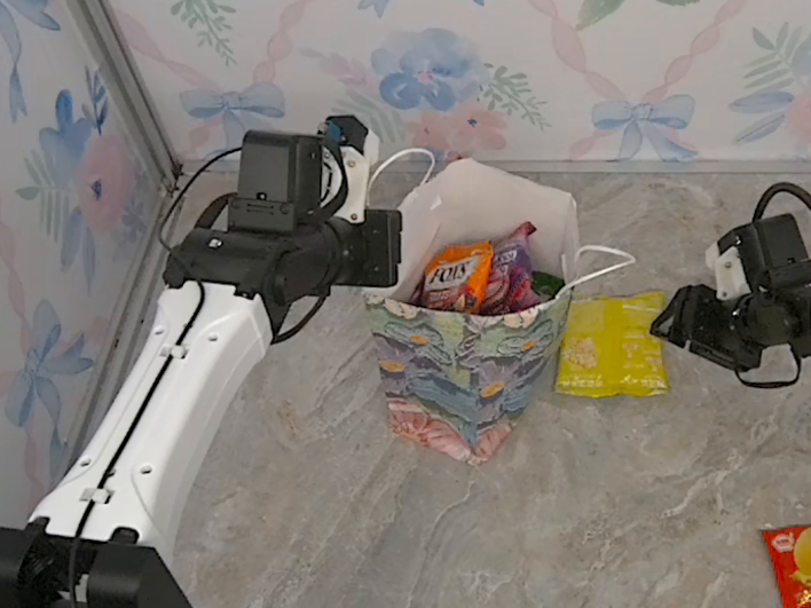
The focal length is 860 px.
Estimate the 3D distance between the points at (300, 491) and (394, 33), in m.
0.573
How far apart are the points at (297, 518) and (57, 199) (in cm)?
47.1
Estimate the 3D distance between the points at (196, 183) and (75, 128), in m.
0.500
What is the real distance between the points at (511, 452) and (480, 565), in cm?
12.9
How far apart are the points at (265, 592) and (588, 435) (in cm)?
37.6
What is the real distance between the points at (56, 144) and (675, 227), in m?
0.776
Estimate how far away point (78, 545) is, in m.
0.425
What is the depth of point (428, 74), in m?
1.149
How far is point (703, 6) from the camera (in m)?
1.076
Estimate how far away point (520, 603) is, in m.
0.854
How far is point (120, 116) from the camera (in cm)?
114.6
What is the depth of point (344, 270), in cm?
71.3
